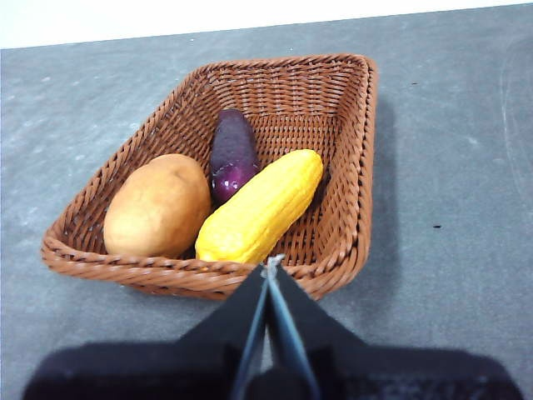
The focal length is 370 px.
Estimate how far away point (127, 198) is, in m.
0.24
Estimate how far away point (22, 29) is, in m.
0.79
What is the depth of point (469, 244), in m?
0.26
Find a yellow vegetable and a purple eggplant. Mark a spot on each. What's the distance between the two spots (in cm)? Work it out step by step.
Yellow vegetable: pixel (243, 231), depth ≈ 22.5 cm
Purple eggplant: pixel (234, 156), depth ≈ 28.8 cm
Offset across the image ≈ 5.4 cm
Depth offset = 28.8 − 22.5 = 6.3 cm
Distance = √(offset across the image² + depth offset²) = √(5.4² + 6.3²) = 8.3 cm
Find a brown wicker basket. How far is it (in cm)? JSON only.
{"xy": [311, 102], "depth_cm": 39.8}
